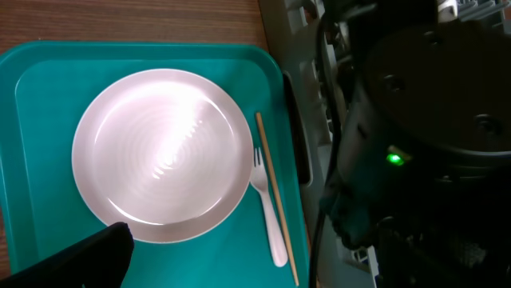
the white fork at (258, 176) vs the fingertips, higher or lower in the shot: higher
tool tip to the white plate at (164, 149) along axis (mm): 187
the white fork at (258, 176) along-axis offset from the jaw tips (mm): 208
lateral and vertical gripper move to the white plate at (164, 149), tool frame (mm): 103 to the left, 60 down
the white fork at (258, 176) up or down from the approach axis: down
